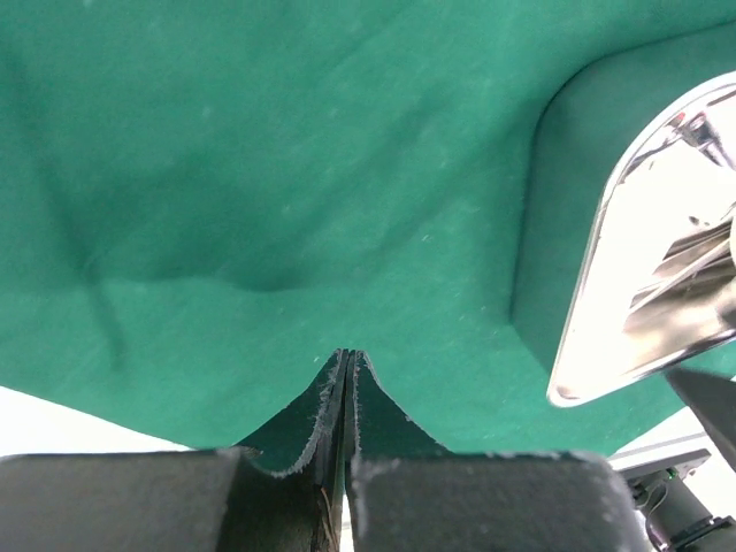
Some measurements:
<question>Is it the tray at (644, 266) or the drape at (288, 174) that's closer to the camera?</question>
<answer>The drape, it seems.</answer>
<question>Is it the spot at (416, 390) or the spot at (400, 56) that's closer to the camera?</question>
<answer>The spot at (400, 56), it seems.</answer>
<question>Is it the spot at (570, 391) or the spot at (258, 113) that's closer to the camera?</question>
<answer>The spot at (258, 113), it seems.</answer>
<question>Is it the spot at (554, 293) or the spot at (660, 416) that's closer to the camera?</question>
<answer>The spot at (554, 293), it seems.</answer>
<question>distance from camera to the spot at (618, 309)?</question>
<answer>243 millimetres.</answer>
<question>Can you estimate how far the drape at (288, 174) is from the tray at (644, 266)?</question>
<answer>That's roughly 191 millimetres.</answer>
